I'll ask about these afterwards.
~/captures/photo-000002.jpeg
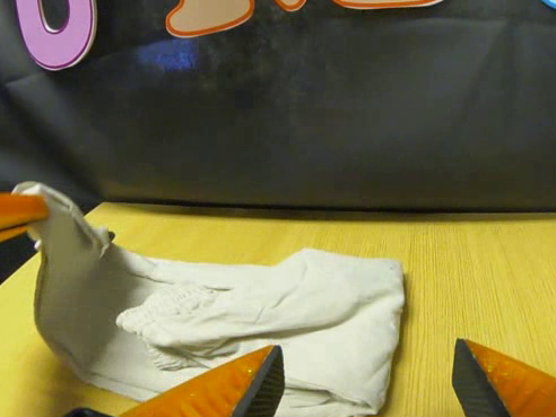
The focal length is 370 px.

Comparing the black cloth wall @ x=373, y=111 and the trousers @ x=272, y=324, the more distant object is the black cloth wall.
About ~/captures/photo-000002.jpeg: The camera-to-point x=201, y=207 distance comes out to 28.3 in.
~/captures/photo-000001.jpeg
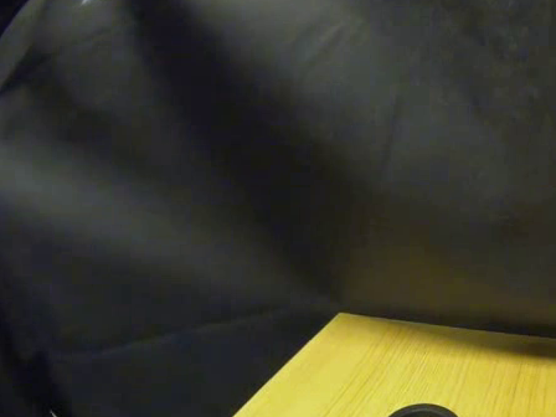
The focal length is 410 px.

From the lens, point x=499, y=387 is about 7.8 in away.
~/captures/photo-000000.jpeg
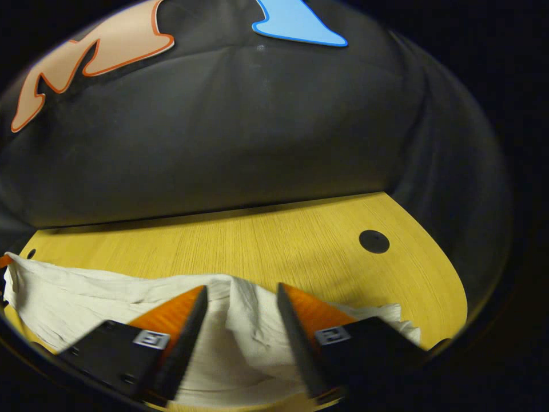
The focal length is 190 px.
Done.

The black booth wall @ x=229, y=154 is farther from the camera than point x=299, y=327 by 5.9 in.
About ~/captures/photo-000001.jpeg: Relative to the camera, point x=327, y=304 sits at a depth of 13.3 in.
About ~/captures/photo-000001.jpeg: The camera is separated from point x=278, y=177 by 12.0 in.
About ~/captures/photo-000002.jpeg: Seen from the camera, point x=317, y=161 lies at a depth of 20.8 in.
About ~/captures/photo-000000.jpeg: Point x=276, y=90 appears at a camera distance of 7.7 in.
